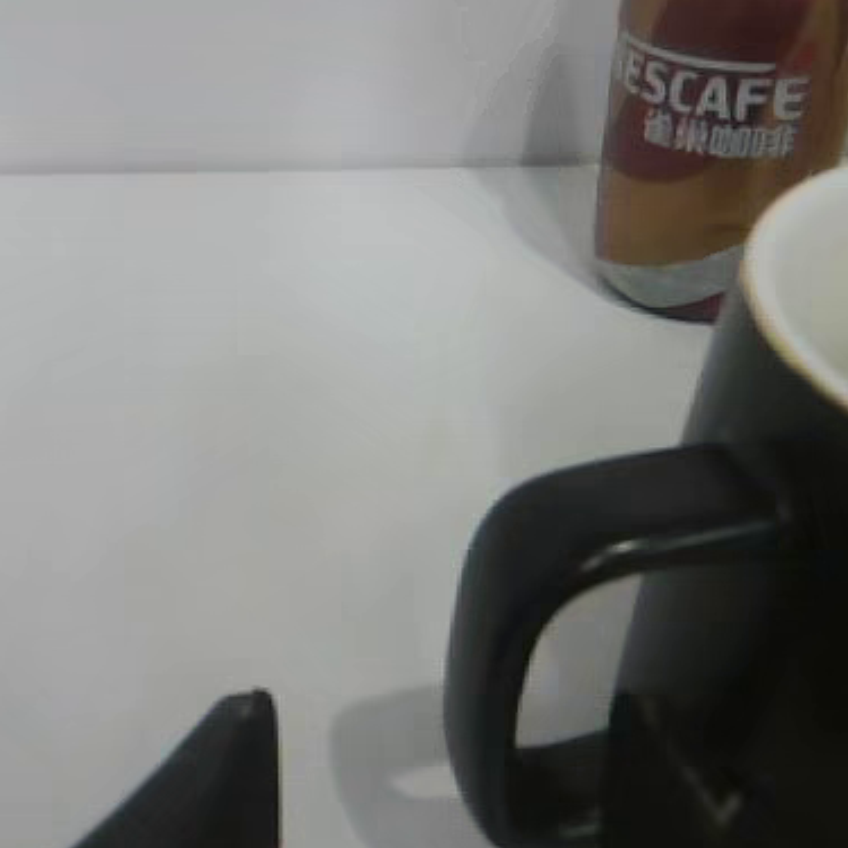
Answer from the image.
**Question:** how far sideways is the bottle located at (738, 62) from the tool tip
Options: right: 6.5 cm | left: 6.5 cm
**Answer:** right: 6.5 cm

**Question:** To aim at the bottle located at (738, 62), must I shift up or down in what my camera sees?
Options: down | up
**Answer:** up

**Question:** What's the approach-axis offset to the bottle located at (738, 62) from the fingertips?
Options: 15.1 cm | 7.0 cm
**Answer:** 15.1 cm

